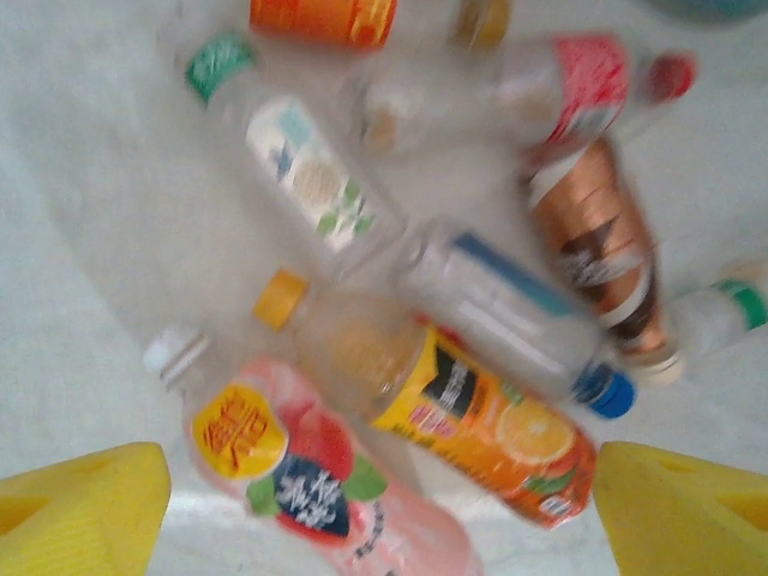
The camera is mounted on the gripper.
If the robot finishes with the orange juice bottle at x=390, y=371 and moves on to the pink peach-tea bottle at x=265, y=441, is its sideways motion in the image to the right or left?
left

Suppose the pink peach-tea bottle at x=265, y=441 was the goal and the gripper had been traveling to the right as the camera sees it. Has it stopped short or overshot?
overshot

